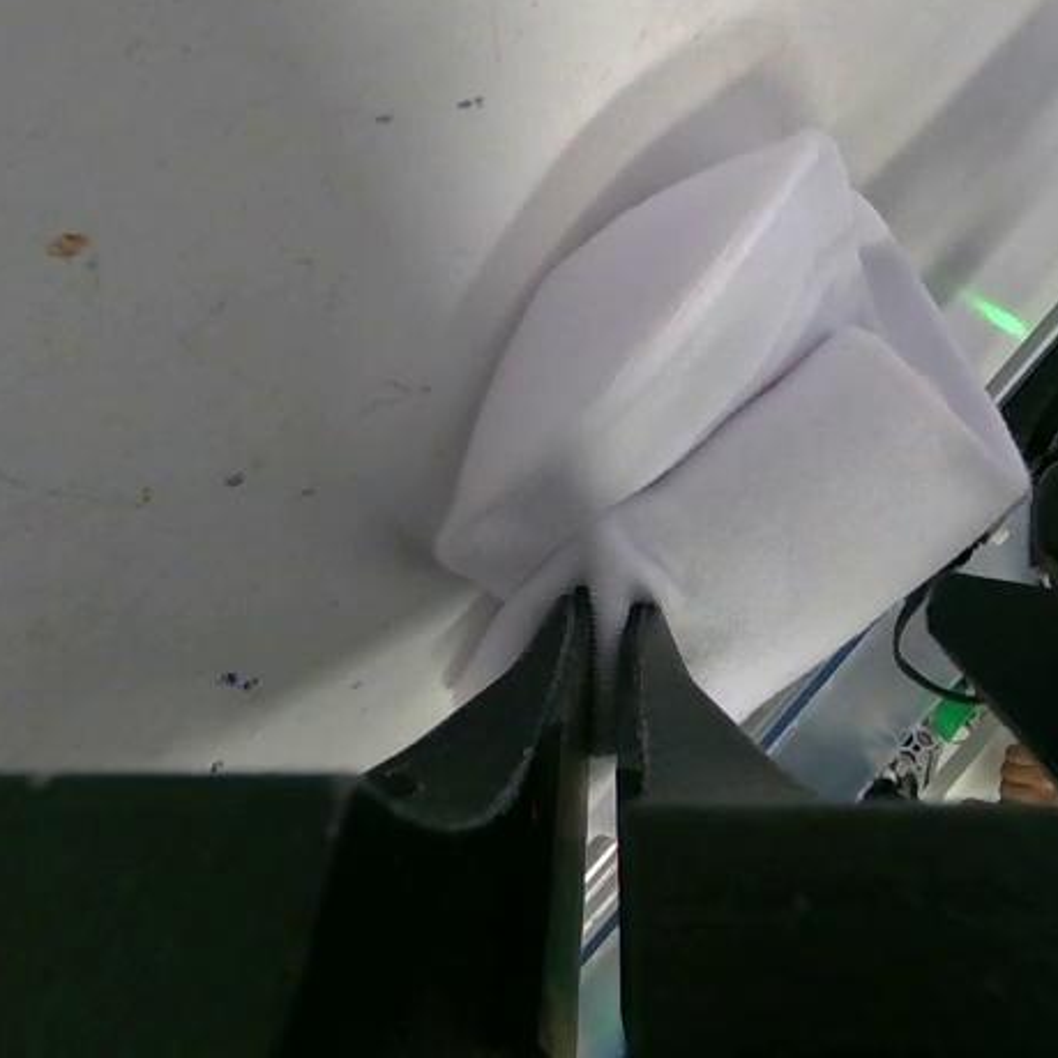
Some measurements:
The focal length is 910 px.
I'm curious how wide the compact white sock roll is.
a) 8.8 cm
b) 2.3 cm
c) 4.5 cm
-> a)
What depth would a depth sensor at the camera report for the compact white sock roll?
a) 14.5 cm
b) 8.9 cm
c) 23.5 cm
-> a)
